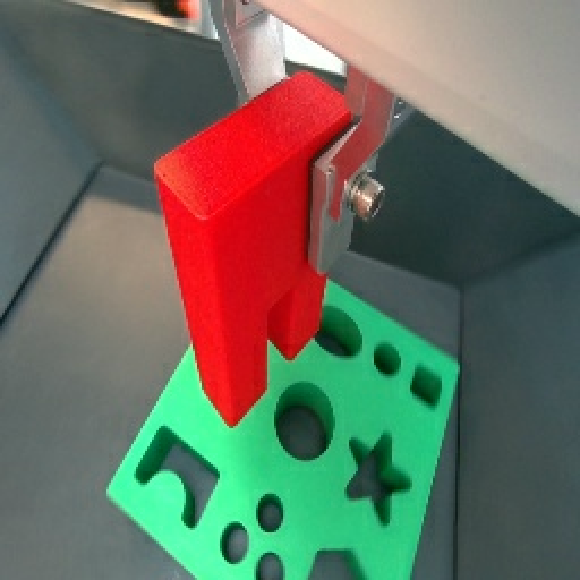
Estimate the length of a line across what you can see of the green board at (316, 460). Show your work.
Real size ≈ 23.0 cm
Edge pixels: (172, 377), (422, 522)
Apparent size = sqrt((422 - 172)^2 + (522 - 377)^2) = 289 px
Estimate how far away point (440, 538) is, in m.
0.320
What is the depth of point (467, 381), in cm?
37.0
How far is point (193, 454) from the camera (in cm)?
31.9
